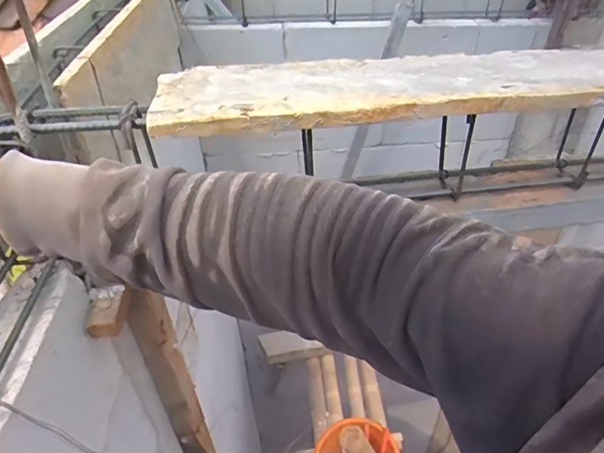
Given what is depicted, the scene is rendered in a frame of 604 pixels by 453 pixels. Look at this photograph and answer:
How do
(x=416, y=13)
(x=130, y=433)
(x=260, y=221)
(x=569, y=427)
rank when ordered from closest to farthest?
(x=569, y=427)
(x=260, y=221)
(x=130, y=433)
(x=416, y=13)

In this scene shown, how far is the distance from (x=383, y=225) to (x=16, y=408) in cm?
35.7

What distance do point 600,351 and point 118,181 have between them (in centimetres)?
30.5

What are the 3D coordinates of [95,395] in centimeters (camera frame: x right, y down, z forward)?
(-25.1, 20.8, 59.1)

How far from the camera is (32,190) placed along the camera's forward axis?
303 mm

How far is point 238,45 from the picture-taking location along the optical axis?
1318 mm

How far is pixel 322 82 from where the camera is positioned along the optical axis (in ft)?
1.625

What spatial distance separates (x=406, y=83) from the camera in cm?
49.7

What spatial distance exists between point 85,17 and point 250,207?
2.421 feet

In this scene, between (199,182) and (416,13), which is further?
(416,13)

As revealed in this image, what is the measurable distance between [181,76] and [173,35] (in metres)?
0.727

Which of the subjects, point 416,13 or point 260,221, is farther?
point 416,13

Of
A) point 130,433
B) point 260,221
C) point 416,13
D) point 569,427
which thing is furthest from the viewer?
point 416,13

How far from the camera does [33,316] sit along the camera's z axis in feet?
1.647

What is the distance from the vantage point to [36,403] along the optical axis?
446 millimetres

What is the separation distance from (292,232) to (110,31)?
0.588 m

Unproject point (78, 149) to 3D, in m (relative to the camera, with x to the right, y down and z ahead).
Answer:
(-0.273, -0.096, 0.591)

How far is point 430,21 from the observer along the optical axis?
1.284 metres

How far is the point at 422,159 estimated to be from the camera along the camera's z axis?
1567 mm

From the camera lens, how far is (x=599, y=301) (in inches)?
9.01

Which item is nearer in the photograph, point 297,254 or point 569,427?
point 569,427

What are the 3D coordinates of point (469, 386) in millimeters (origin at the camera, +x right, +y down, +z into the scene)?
(108, 102, 282)

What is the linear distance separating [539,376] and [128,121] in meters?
0.443
